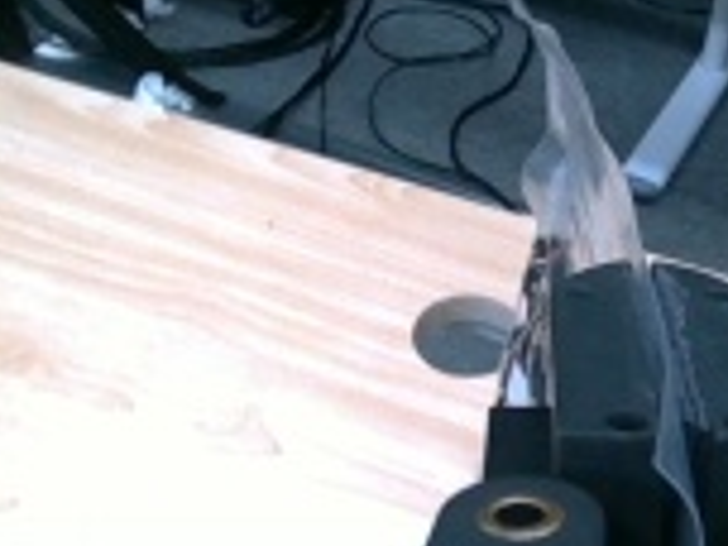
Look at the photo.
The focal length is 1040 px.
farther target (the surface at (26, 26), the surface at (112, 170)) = the surface at (26, 26)
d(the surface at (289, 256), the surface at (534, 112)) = 115.3cm
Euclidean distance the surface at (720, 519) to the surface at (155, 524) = 35.6cm
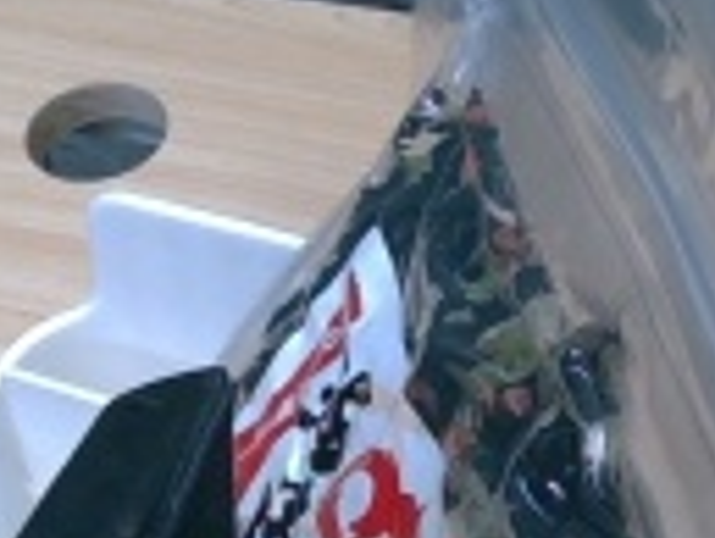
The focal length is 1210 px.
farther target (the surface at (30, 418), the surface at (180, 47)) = the surface at (180, 47)
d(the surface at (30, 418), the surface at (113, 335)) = 2.9cm
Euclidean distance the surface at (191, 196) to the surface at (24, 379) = 12.5cm
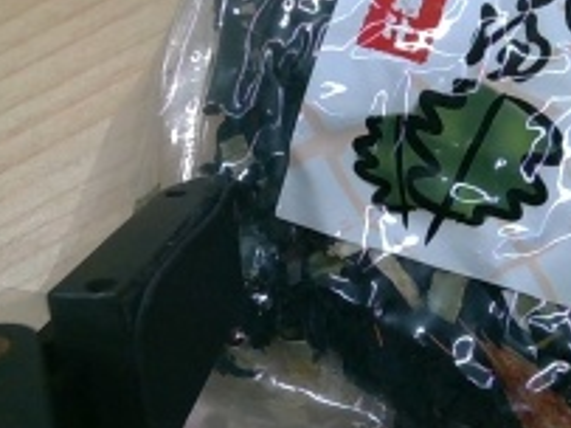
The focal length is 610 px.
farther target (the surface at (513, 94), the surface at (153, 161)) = the surface at (153, 161)
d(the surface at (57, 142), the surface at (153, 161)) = 2.1cm
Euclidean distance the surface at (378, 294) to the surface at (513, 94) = 4.3cm
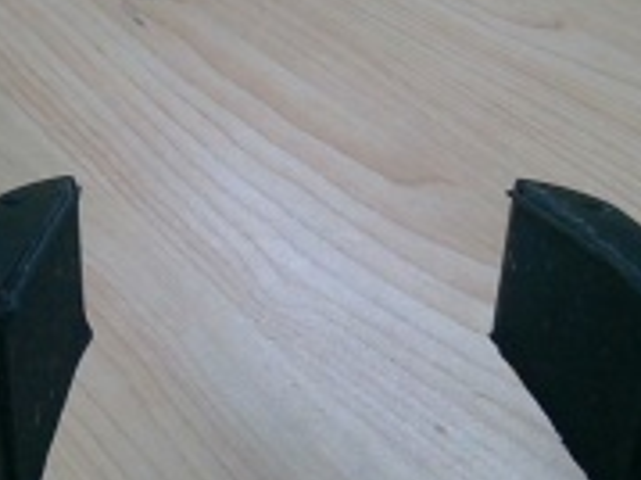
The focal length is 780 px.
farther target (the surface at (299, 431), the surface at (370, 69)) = the surface at (370, 69)
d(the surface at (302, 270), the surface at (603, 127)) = 12.2cm
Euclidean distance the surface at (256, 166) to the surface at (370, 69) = 6.4cm
